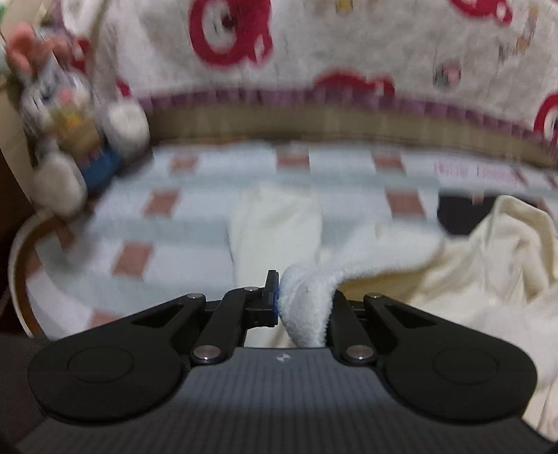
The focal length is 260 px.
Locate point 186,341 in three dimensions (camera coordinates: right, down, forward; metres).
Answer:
(-0.030, 0.039, 0.071)

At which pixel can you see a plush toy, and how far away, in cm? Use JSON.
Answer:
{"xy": [66, 115], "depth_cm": 35.3}

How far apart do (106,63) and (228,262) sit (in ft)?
1.909

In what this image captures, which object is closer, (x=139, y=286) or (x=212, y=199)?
(x=139, y=286)

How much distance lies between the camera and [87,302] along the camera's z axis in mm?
285

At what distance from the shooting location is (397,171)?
1.612 feet

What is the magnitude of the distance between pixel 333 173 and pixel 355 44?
0.915 ft

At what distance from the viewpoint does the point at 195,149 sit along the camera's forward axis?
587 mm

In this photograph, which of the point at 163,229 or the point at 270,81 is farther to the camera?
the point at 270,81

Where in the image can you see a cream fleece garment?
(488,272)

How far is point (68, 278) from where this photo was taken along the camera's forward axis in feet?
1.022

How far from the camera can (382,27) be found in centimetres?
40.7

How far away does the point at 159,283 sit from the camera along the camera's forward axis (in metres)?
0.317

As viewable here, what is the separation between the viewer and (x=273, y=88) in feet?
1.687

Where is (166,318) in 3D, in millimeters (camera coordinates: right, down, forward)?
(-40, 36, 80)

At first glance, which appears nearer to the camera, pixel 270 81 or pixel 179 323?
pixel 179 323

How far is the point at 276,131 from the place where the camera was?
58.9 centimetres

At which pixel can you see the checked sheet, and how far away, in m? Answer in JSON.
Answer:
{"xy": [181, 224], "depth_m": 0.402}

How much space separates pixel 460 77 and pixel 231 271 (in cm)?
62.9

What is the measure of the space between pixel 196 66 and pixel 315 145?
0.323 m
